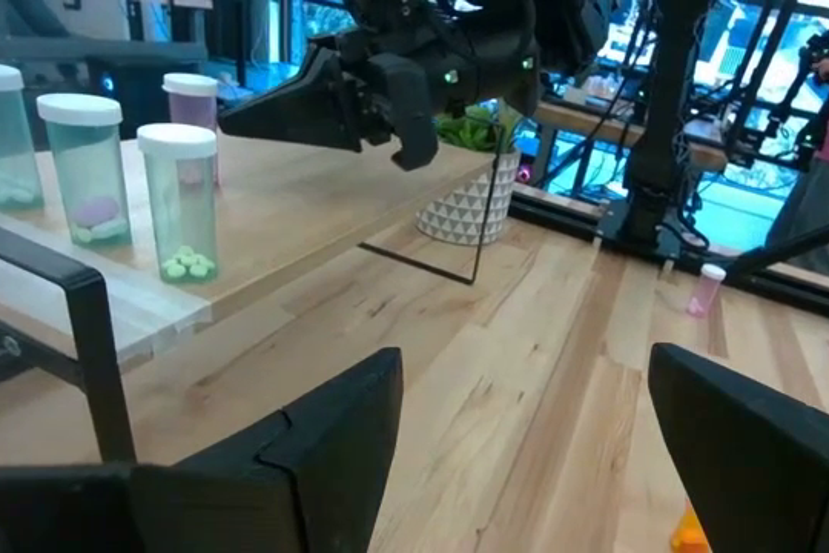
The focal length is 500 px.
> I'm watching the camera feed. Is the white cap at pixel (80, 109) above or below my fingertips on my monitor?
Above
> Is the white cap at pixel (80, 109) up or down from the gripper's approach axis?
Up
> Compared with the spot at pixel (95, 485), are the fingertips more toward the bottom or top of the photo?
Top
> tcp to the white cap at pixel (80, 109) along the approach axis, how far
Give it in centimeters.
11.2 centimeters
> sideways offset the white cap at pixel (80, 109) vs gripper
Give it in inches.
Left: 6.7 inches
